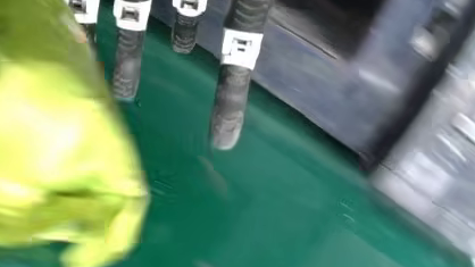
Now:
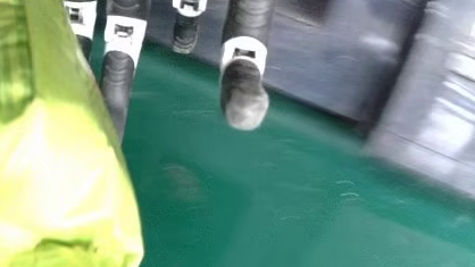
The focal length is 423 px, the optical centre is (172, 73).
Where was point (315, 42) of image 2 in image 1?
[337, 76]
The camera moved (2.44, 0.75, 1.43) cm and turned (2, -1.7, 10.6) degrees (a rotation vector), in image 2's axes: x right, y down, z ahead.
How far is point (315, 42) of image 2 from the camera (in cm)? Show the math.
Match in image 1: (337, 76)
Lens distortion: too large to triangulate
Depth by eye ≈ 20.5 cm
